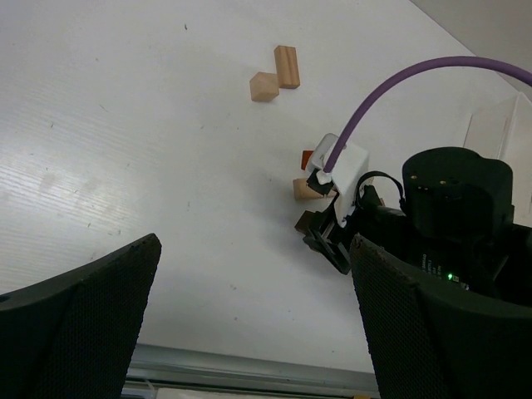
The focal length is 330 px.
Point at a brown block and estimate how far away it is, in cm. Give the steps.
Pixel: (285, 54)
Endpoints: (284, 46), (290, 88)
Span in the image = sqrt((290 - 284)**2 + (88 - 46)**2) = 42 px
Physical span ~ 6.2 cm
Distance from the camera = focal length * physical span / span in the image = 330 * 6.2 / 42 = 48.7 cm
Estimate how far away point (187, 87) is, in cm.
41.8
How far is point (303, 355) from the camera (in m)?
0.464
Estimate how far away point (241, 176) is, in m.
0.442
